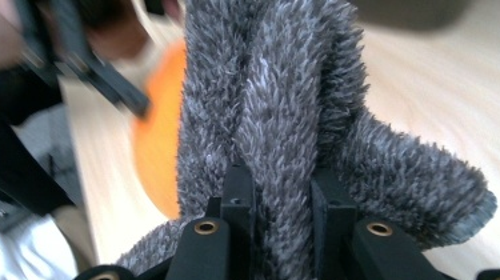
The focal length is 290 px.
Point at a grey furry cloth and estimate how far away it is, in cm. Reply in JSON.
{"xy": [278, 100], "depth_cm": 8.0}
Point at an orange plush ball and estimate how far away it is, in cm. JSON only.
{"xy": [160, 140], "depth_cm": 14.9}
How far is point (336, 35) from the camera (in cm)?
8.2
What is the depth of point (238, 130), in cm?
8.9
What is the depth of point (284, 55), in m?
0.079
